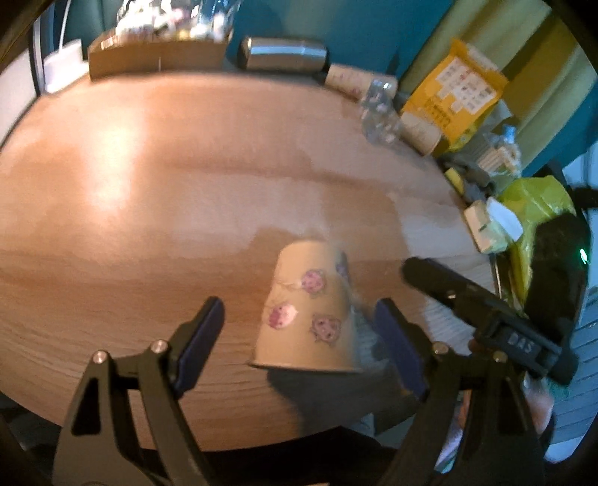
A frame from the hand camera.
<question>Give the pixel coordinates of a tan paper cup. Answer "none" if you can't see it.</question>
<answer>(307, 310)</answer>
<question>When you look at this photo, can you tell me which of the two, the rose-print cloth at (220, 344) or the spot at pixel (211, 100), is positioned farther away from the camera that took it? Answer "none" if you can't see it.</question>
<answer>none</answer>
<question>Do you see a wooden table anywhere? Yes or no?</question>
<answer>Yes</answer>
